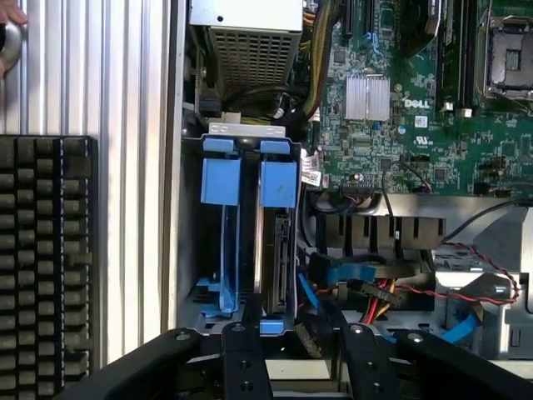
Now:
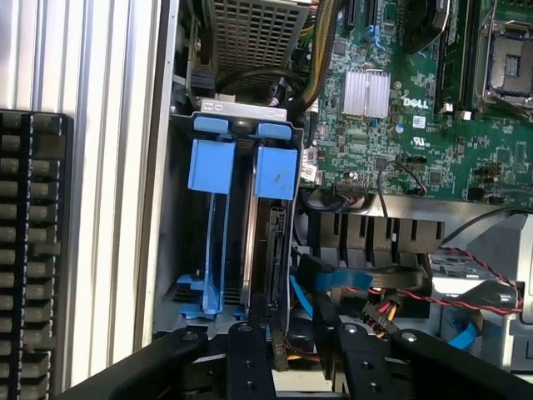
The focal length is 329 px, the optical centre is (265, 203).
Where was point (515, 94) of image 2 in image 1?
[516, 88]
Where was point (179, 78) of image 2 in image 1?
[188, 105]
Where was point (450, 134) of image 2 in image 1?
[453, 131]
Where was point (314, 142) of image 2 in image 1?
[319, 148]
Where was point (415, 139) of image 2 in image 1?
[418, 138]
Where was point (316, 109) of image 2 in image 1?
[317, 118]
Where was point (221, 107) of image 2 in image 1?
[226, 128]
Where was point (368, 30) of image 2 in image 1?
[366, 37]
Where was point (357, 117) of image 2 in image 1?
[360, 121]
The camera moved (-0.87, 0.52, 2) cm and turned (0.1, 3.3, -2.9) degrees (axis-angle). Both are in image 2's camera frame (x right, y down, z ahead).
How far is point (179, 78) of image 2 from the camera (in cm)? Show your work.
Same point in image 1: (188, 105)
Lens distortion: small
Without the rotation = (188, 105) rotated by (-0.1, -3.3, 2.9) degrees = (173, 100)
Shift in y = 100 − 78 = 22 px
Pixels from centre = 100 − 203 = -103 px
Depth = (focal length × move down − pixels from centre × move ahead) ÷ shift = (329 × 0.52 − (-103) × 2) ÷ 22 = (171.08 − (-206)) ÷ 22 = 377.08 ÷ 22 = 17.1 cm
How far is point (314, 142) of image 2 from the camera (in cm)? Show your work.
Same point in image 1: (319, 148)
Lens distortion: small
Without the rotation = (319, 148) rotated by (-0.1, -3.3, 2.9) degrees = (302, 151)
Shift in x = 302 − 314 = -12 px
Pixels from centre = 302 − 265 = 37 px
Depth = (focal length × move right − pixels from centre × move ahead) ÷ shift = (329 × (-0.87) − 37 × 2) ÷ (-12) = (-286.23 − 74) ÷ (-12) = -360.23 ÷ (-12) = 30.0 cm
